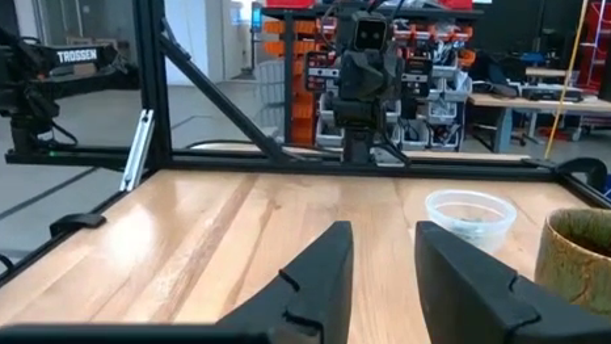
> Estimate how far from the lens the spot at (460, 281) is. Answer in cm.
7.3 cm.
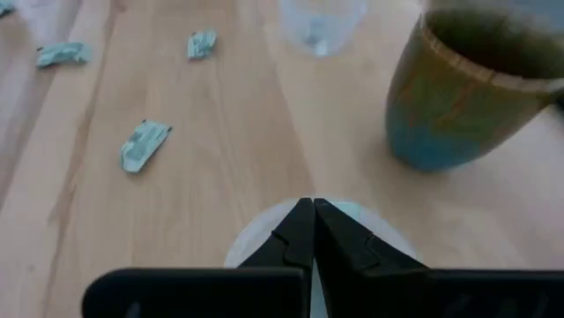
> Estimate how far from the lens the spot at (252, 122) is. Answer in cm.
27.7 cm.
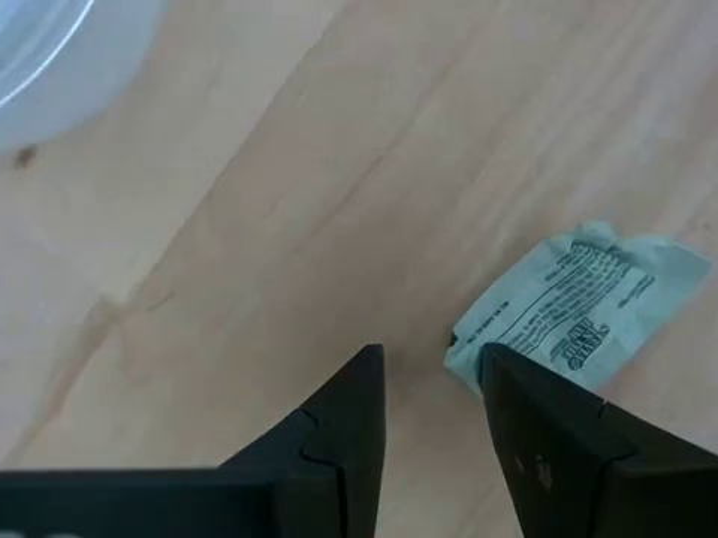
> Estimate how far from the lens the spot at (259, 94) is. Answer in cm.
10.8 cm.
